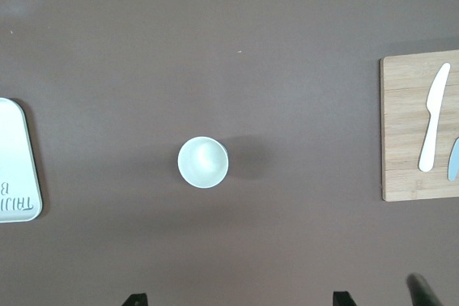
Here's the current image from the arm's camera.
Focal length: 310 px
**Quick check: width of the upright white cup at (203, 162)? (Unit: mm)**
82 mm

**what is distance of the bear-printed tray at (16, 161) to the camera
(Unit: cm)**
55.9 cm

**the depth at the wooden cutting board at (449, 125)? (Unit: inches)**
20.1 in

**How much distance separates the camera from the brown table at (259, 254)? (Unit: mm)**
578 mm

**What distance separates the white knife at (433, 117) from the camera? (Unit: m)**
0.509 m

